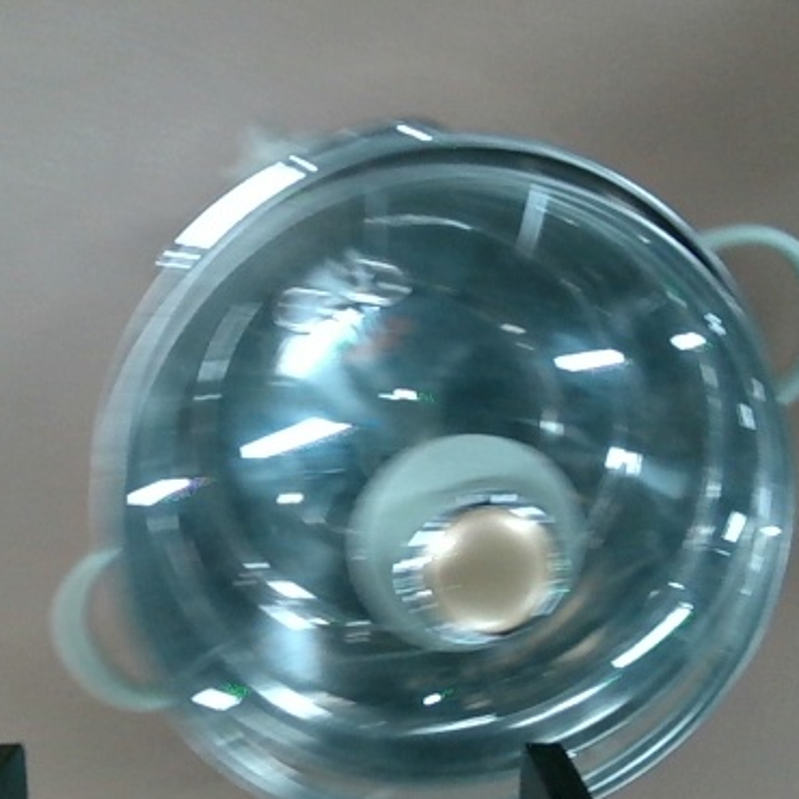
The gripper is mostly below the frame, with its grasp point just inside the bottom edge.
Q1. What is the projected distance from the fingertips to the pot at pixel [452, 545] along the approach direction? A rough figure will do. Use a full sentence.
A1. To be level with the pot, the gripper must still advance 90 mm.

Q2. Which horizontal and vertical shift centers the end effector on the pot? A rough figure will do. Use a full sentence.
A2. In its own frame, the gripper should go toward the pot by 47 mm right and 25 mm up.

